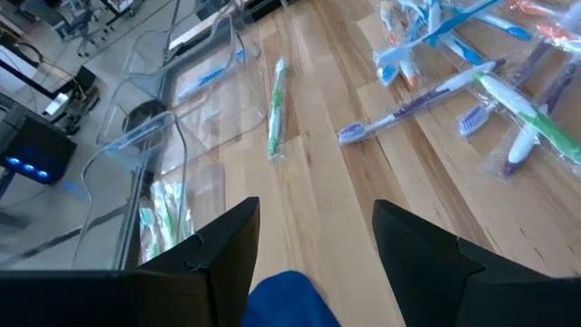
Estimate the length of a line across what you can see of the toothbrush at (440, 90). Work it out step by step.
Real size ≈ 18.6 cm
Edge pixels: (339, 140), (504, 59)
Apparent size = √((504 - 339)² + (140 - 59)²) = 184 px
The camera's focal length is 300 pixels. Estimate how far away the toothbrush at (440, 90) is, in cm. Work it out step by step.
Distance = focal length · real size / apparent size = 300 · 18.6 / 184 = 30.3 cm
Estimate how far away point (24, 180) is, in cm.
309.7
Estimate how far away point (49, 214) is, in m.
2.654
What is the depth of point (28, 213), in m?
2.858
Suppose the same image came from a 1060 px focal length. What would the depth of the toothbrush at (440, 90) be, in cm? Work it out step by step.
Distance = focal length · real size / apparent size = 1060 · 18.6 / 184 = 107.2 cm
